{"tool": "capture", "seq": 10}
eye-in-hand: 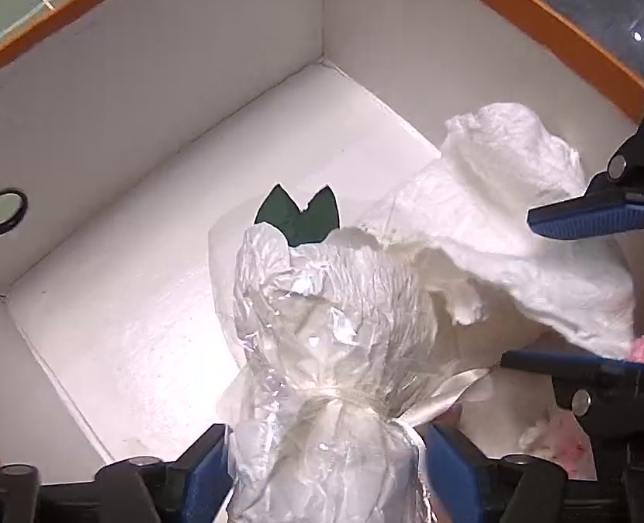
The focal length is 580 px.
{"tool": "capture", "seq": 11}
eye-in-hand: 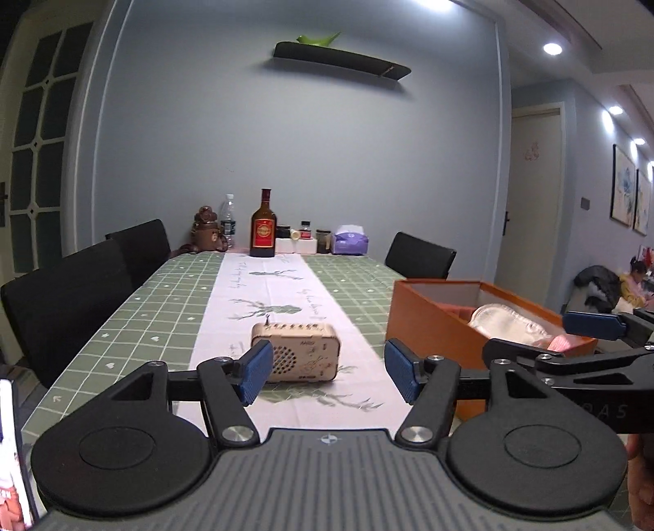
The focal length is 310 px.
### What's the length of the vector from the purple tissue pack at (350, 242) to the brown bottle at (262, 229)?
Approximately 38.2 cm

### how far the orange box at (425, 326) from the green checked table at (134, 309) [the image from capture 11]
Approximately 55.2 cm

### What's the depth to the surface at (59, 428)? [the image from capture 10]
Approximately 19.4 cm

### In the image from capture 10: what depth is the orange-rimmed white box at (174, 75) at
Approximately 23.1 cm

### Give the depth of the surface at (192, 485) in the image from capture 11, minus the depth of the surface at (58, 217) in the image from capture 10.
-19.9 cm

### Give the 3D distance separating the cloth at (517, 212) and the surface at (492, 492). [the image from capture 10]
Approximately 11.4 cm

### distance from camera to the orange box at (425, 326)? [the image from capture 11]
Approximately 41.5 cm

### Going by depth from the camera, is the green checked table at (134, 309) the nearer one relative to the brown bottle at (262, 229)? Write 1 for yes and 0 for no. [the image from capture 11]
1

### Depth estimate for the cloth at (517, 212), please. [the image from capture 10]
Approximately 19.1 cm

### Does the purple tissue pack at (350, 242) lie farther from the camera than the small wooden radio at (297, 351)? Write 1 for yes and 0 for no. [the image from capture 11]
1

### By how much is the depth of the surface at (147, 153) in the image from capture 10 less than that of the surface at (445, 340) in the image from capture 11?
11.3 cm

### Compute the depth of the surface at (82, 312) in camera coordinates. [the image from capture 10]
Approximately 24.5 cm

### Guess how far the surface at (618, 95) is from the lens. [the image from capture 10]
Approximately 17.0 cm

